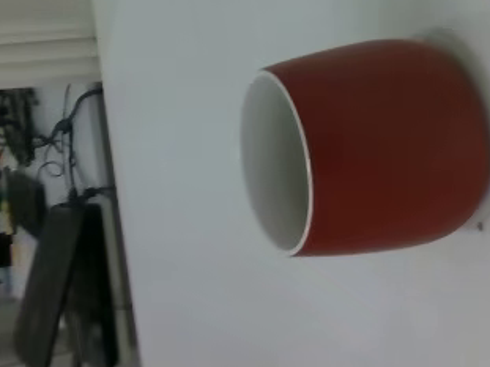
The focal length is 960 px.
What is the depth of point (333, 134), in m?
0.372
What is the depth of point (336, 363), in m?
0.573
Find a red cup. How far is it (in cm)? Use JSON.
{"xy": [366, 139], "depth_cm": 37.6}
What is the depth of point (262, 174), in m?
0.432
